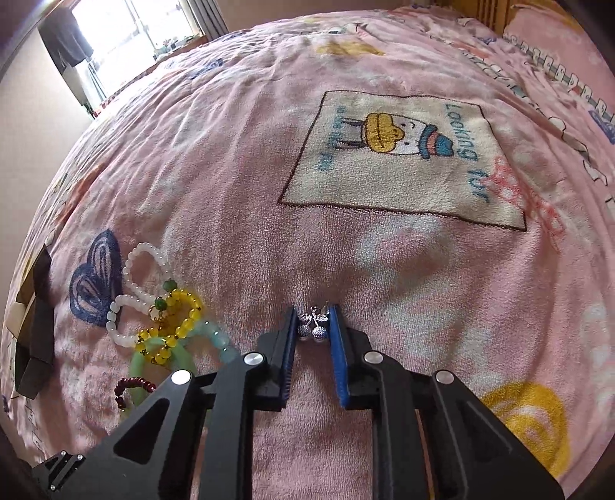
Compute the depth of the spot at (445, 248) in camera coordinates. 12.3 cm
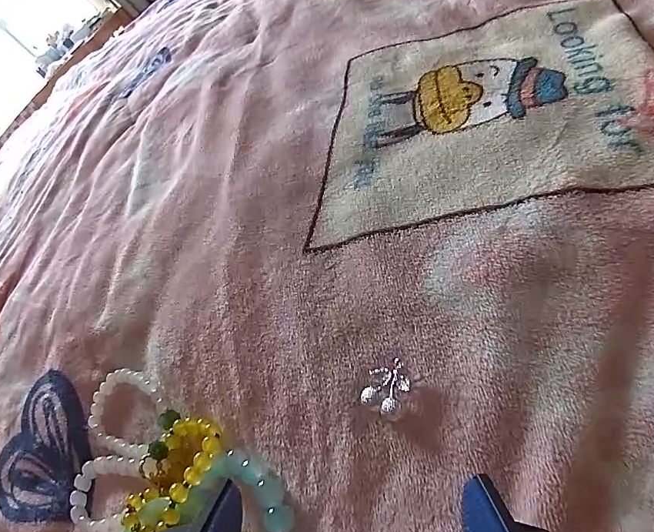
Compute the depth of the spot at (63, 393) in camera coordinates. 26.4 cm
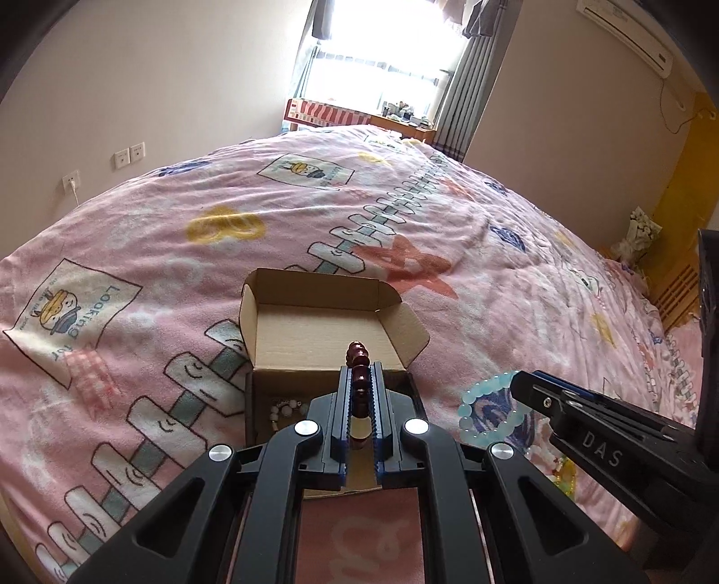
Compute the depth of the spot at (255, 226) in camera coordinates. 38.4 cm
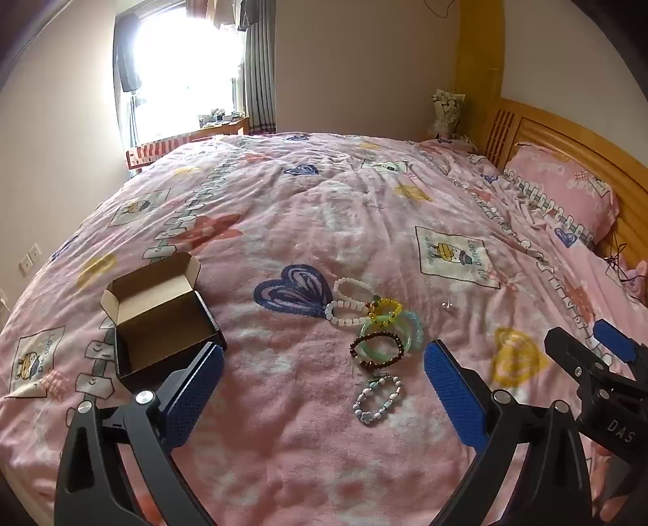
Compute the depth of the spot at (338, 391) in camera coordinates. 27.8 cm
